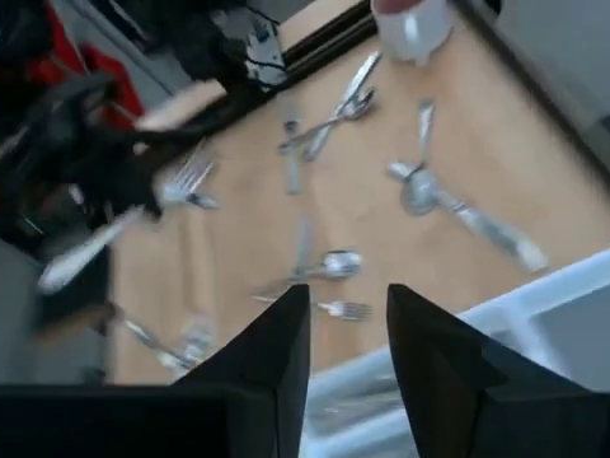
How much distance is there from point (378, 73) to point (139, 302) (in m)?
0.548

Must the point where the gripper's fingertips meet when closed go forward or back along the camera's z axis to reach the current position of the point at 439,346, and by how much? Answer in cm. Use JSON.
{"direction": "back", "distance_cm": 3.6}

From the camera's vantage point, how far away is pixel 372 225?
1.784 feet

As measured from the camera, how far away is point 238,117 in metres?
0.782

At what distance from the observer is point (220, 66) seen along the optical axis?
674mm

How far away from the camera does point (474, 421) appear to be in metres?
0.061

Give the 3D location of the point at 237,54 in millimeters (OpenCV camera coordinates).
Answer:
(-115, -296, 699)

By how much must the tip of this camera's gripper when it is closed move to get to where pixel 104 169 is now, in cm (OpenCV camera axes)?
(-19.3, -7.3, 26.5)

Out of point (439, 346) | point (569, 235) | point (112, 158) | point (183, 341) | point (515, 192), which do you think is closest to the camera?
point (439, 346)

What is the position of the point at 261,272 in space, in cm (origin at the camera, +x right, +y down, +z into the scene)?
(-6.4, 6.4, 59.9)

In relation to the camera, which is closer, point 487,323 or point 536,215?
point 487,323

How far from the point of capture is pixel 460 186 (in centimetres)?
50.7

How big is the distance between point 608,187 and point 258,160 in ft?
1.608

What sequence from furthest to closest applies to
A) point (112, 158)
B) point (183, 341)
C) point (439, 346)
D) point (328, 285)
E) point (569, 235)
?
point (183, 341)
point (328, 285)
point (569, 235)
point (112, 158)
point (439, 346)

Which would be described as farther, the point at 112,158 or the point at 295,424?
the point at 112,158

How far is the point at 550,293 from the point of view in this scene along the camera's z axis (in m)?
0.378

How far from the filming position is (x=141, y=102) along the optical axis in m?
2.088

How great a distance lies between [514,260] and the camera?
0.441 meters

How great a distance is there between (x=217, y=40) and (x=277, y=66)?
12.0 cm

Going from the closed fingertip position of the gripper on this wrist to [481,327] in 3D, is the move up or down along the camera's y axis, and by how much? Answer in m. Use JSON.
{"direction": "down", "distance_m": 0.077}

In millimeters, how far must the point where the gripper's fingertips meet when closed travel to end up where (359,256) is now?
429

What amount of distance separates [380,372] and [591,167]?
318 mm

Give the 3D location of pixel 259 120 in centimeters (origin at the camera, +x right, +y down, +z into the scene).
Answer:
(-8.2, -19.7, 75.2)

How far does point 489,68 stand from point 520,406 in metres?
0.607

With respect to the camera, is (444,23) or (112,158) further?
(444,23)

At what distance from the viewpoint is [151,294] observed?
69.1 cm

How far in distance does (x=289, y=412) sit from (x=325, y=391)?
405 mm
